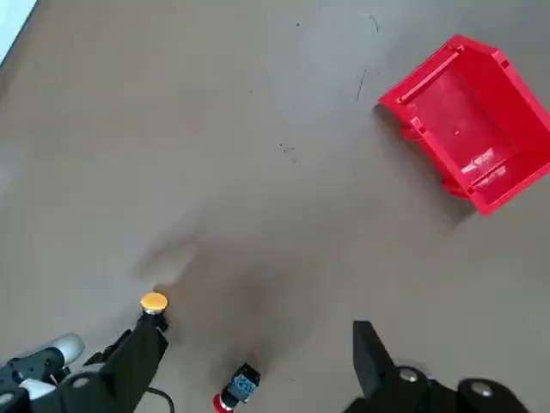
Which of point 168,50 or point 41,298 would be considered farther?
point 41,298

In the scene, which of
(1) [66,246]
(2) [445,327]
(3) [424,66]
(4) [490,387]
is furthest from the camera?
(1) [66,246]

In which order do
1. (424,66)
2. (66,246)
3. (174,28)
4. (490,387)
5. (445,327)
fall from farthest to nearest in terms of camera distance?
(66,246) > (445,327) > (174,28) > (424,66) > (490,387)

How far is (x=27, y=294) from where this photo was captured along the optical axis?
55.4 centimetres

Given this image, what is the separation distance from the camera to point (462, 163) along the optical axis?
42.9 cm

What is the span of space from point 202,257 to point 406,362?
0.347 metres

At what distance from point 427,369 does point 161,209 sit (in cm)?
46.6

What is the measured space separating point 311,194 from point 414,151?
0.483ft

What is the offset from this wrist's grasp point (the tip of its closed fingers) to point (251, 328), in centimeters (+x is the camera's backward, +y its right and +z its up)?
(-36.2, -3.0, -13.3)

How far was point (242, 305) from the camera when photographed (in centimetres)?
51.2

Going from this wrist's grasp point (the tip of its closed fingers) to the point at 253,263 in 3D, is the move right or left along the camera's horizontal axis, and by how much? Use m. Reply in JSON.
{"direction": "left", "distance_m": 0.026}

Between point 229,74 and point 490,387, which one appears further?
point 229,74

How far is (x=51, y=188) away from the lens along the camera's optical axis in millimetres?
507

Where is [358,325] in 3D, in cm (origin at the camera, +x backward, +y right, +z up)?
(-14.2, 3.5, -5.0)

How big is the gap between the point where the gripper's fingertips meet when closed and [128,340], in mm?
57

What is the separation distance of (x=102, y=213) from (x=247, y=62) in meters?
0.311

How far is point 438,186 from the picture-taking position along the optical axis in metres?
0.443

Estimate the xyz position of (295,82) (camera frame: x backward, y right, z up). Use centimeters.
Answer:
(-43.6, 2.5, 16.5)

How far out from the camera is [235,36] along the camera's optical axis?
0.432 metres

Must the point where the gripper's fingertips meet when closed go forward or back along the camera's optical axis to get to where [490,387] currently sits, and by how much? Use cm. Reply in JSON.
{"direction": "back", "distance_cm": 6.8}

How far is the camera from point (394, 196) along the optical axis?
453 mm

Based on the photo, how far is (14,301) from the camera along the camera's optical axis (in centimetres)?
55.9

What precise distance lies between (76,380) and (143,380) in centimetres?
3.7

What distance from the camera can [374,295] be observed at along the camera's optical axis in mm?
484

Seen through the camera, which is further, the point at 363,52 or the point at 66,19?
the point at 66,19

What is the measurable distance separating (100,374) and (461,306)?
1.629 ft

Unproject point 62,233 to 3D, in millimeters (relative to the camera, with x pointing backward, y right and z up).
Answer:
(-521, -337, -40)
